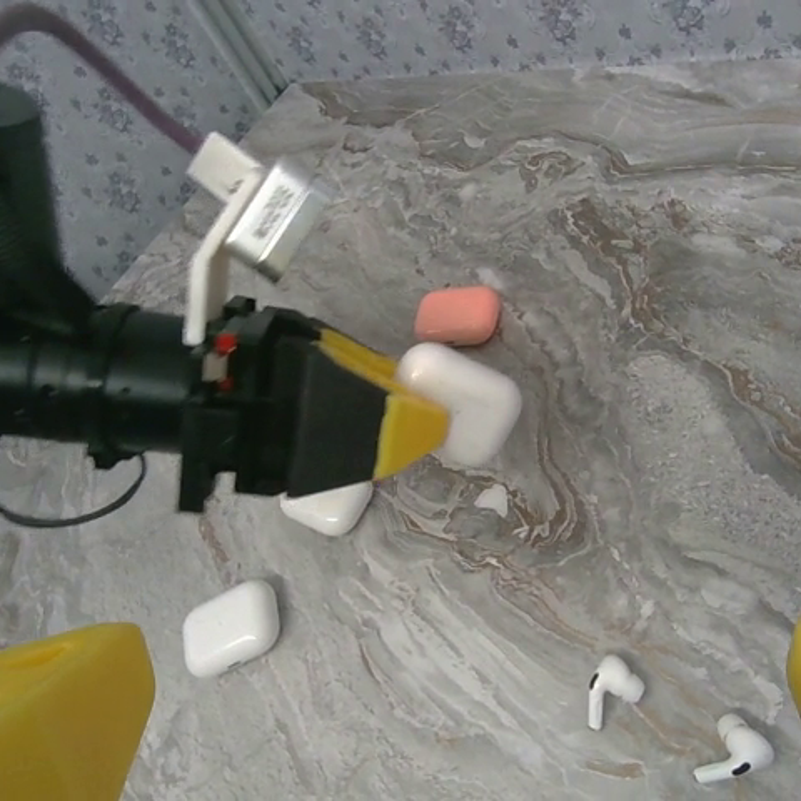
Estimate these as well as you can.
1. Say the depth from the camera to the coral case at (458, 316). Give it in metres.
0.443
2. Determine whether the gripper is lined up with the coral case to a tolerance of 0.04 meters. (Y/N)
N.
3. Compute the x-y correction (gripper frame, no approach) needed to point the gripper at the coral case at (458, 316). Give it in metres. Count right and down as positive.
-0.003, 0.065
